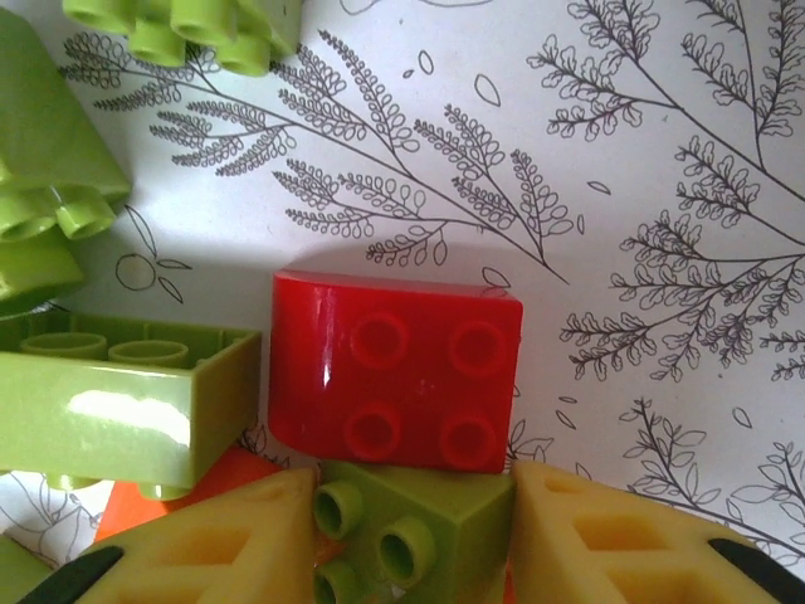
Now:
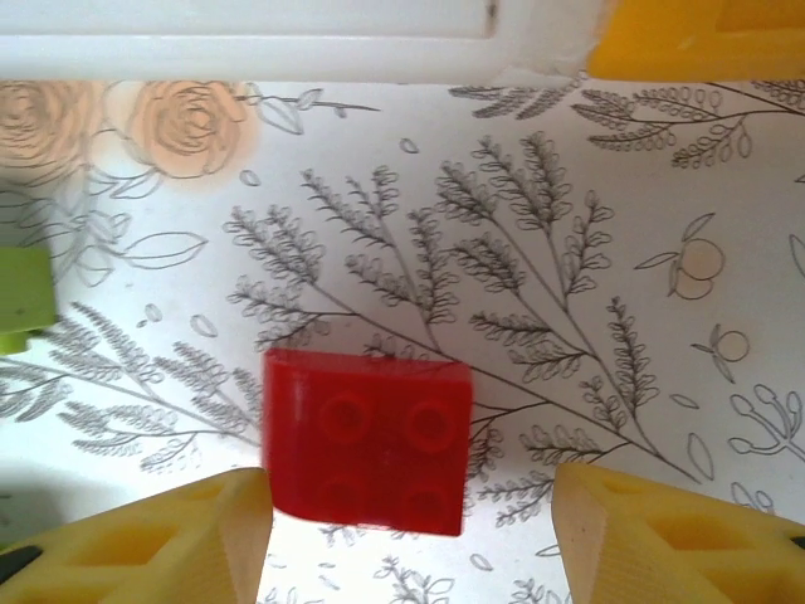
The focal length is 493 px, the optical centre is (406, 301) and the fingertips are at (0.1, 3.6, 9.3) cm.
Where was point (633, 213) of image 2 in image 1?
out of view
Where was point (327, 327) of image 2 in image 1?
[639, 118]
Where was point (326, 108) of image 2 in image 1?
out of view
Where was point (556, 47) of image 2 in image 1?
out of view
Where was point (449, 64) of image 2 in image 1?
out of view
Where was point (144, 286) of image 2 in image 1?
[420, 25]
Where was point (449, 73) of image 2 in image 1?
out of view
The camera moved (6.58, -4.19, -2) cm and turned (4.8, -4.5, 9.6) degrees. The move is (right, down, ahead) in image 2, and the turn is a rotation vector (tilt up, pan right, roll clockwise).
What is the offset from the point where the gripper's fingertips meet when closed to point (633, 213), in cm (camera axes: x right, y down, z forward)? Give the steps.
In image 1: out of view, so can't triangulate
Depth ≈ 10.7 cm
Right of the camera = (x − centre x) × depth ÷ focal length = (633 − 406) × 10.7 ÷ 493 = 4.9 cm
Down from the camera = (y − centre y) × depth ÷ focal length = (213 − 301) × 10.7 ÷ 493 = -1.9 cm
Offset = (right, down, depth) − fingertips = (4.9, -1.9, 10.7) − (0.1, 3.6, 9.3) = (4.8, -5.5, 1.4) cm
Is that point where the fingertips would close? no
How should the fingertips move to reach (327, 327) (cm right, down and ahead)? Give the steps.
In image 1: (639, 118)
Lens distortion: small
Corrected for the turn = (639, 118) rotated by (-4.8, 4.5, -9.6) degrees = (649, 118)
Parallax in x = 649 − 327 = 322 px
Pixels from centre = 649 − 406 = 243 px
Depth = (focal length × move right − pixels from centre × move ahead) ÷ parallax = (493 × 6.58 − 243 × (-2)) ÷ 322 = (3243.94 − (-486)) ÷ 322 = 3729.94 ÷ 322 = 11.6 cm
Right of the camera = (x − centre x) × depth ÷ focal length = (327 − 406) × 11.6 ÷ 493 = -1.9 cm
Down from the camera = (y − centre y) × depth ÷ focal length = (327 − 301) × 11.6 ÷ 493 = 0.6 cm
Offset = (right, down, depth) − fingertips = (-1.9, 0.6, 11.6) − (0.1, 3.6, 9.3) = (-2.0, -3.0, 2.3) cm
Is that point where the fingertips would close? no
